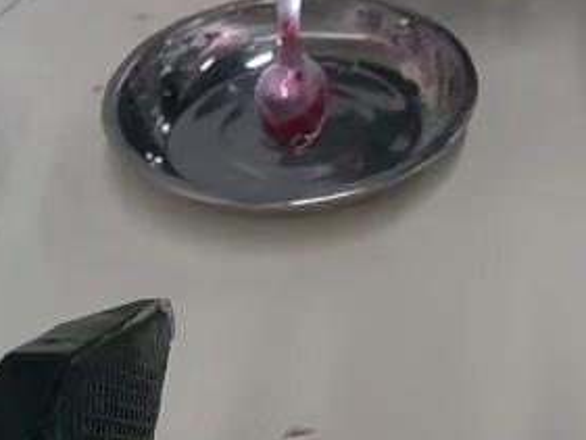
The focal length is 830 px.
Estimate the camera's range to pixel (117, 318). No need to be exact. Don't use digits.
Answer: Nine centimetres
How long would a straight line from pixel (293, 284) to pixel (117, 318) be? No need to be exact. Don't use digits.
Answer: Eighteen centimetres
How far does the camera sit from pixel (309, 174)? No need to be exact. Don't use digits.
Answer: Thirty centimetres
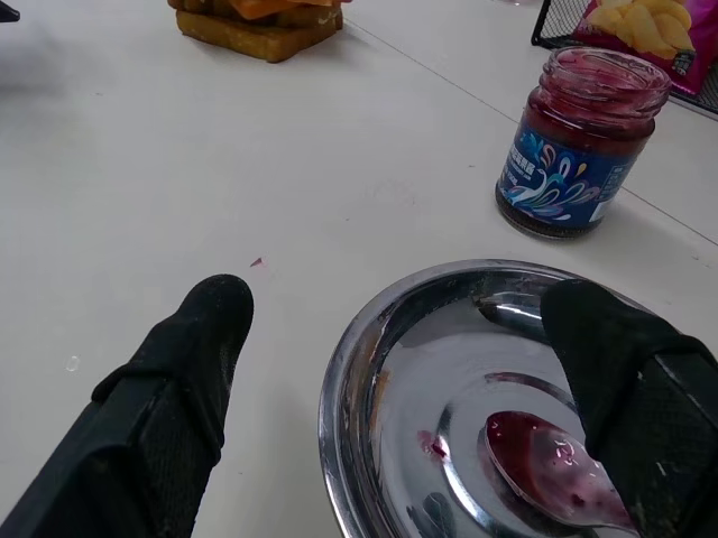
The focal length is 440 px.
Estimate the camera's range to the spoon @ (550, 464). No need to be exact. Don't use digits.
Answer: Fourteen centimetres
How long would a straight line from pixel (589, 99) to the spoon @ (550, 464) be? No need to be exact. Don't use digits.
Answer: Fifteen centimetres
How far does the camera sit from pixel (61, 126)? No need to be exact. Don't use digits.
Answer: Twenty-seven centimetres
